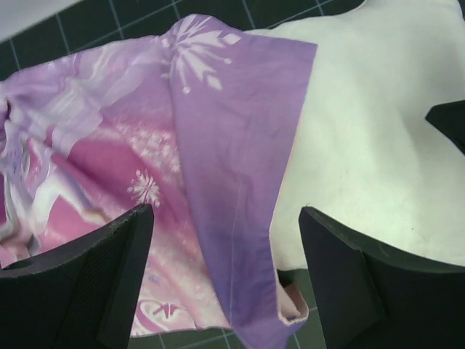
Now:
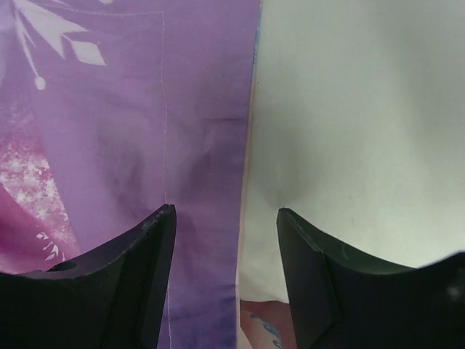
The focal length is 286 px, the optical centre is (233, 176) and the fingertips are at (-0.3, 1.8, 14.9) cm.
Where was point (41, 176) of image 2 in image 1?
[161, 142]
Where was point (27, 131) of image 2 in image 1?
[154, 116]
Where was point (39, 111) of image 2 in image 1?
[180, 103]
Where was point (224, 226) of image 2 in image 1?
[271, 187]
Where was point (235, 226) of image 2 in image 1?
[279, 187]
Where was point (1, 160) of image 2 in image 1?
[133, 130]
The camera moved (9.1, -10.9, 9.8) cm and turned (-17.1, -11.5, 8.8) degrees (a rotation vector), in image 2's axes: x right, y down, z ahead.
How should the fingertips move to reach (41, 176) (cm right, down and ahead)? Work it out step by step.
In image 1: (161, 142)
Lens distortion: small
With the camera's turn undone = (161, 142) rotated by (17.1, 11.5, -8.8) degrees = (206, 60)
Parallax in x = 206 - 41 = 165 px
Pixels from centre = 206 - 233 = -27 px
Depth = (focal length × move right - pixels from centre × move ahead) / parallax = (286 × 9.1 - (-27) × 9.8) / 165 = (2602.6 - (-264.6)) / 165 = 2867.2 / 165 = 17.4 cm
Right of the camera = (x - centre x) × depth / focal length = (41 - 233) × 17.4 / 286 = -11.7 cm
Down from the camera = (y - centre y) × depth / focal length = (176 - 176) × 17.4 / 286 = 0.0 cm
Offset = (right, down, depth) - fingertips = (-11.7, 0.0, 17.4) - (-0.3, 1.8, 14.9) = (-11.4, -1.8, 2.5) cm
Between the fingers? no
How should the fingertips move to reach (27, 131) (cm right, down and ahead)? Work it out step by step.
In image 1: (154, 116)
Lens distortion: small
With the camera's turn undone = (154, 116) rotated by (17.1, 11.5, -8.8) degrees = (193, 32)
Parallax in x = 193 - 27 = 166 px
Pixels from centre = 193 - 233 = -40 px
Depth = (focal length × move right - pixels from centre × move ahead) / parallax = (286 × 9.1 - (-40) × 9.8) / 166 = (2602.6 - (-392)) / 166 = 2994.6 / 166 = 18.0 cm
Right of the camera ≈ -13.1 cm
Down from the camera ≈ -2.9 cm
Offset = (right, down, depth) - fingertips = (-13.1, -2.9, 18.0) - (-0.3, 1.8, 14.9) = (-12.8, -4.7, 3.1) cm
Between the fingers? no
